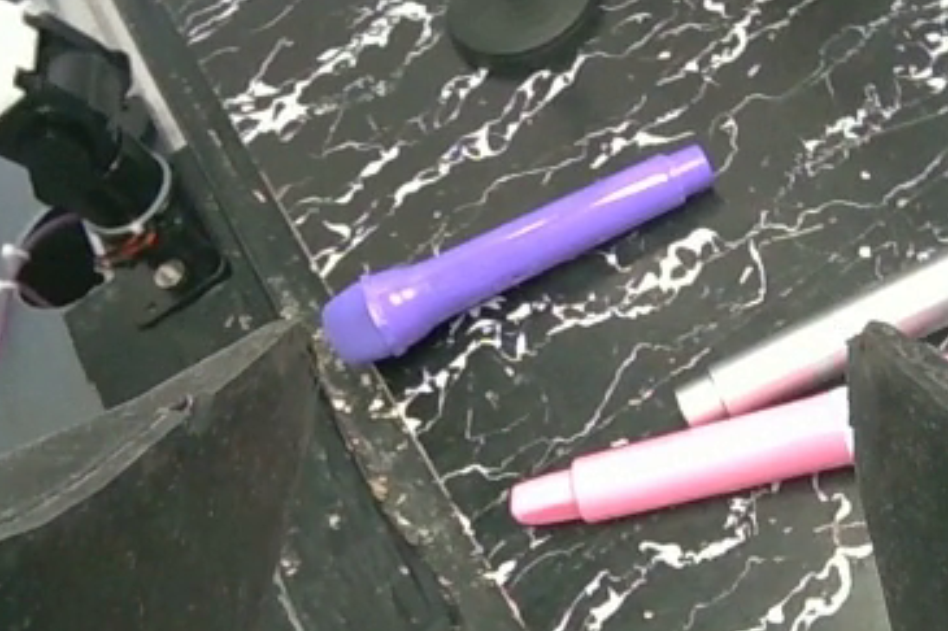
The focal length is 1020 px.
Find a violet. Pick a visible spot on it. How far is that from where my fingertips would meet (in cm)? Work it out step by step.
Where the fingertips would meet: pixel (575, 349), depth ≈ 14.9 cm
Violet: pixel (520, 250), depth ≈ 56.9 cm
Ahead = object depth - fingertip depth = 56.9 - 14.9 = 42.0 cm
Right of the fingertips ≈ -3.5 cm
Down from the fingertips ≈ 0.1 cm
Straight-line distance = √(ahead² + right² + down²) = √(42.0² + (-3.5)² + 0.1²) = 42.1 cm
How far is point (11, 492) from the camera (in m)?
0.08
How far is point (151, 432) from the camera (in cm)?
9.9
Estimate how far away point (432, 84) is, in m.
0.69
